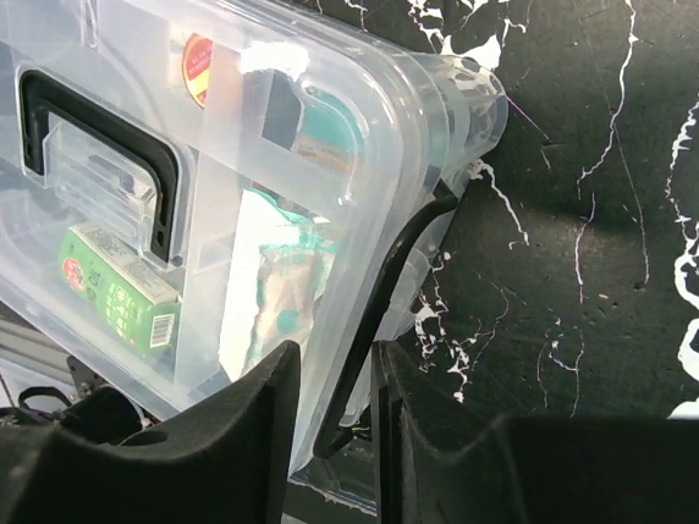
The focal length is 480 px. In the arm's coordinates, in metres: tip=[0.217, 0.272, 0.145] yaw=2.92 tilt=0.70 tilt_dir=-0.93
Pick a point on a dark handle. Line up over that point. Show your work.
Dark handle: pixel (45, 95)
Where the gripper would land: (334, 349)
Error right in the picture ≈ -0.113 m
Error up in the picture ≈ 0.070 m
Picture right, in the arm's axes = (cos(yaw), sin(yaw)) = (cos(2.92), sin(2.92)) = (-0.976, 0.220)
Picture up, in the arm's axes = (-sin(yaw), cos(yaw)) = (-0.220, -0.976)
Move = error right * picture right + error up * picture up = -0.113 * (-0.976, 0.220) + 0.070 * (-0.220, -0.976) = (0.095, -0.093) m
Target = tip + move = (0.217, 0.272) + (0.095, -0.093) = (0.312, 0.179) m
Distance to move = sqrt(0.095^2 + (-0.093)^2) = 0.133 m
Already lined up (within 0.02 m)? 0.133 >= 0.02, so no
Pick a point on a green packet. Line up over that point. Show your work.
Green packet: pixel (103, 269)
Where the gripper would land: (334, 349)
Error right in the picture ≈ -0.118 m
Error up in the picture ≈ 0.001 m
Picture right, in the arm's axes = (cos(yaw), sin(yaw)) = (cos(2.92), sin(2.92)) = (-0.976, 0.220)
Picture up, in the arm's axes = (-sin(yaw), cos(yaw)) = (-0.220, -0.976)
Move = error right * picture right + error up * picture up = -0.118 * (-0.976, 0.220) + 0.001 * (-0.220, -0.976) = (0.115, -0.027) m
Target = tip + move = (0.217, 0.272) + (0.115, -0.027) = (0.332, 0.245) m
Distance to move = sqrt(0.115^2 + (-0.027)^2) = 0.118 m
Already lined up (within 0.02 m)? 0.118 >= 0.02, so no
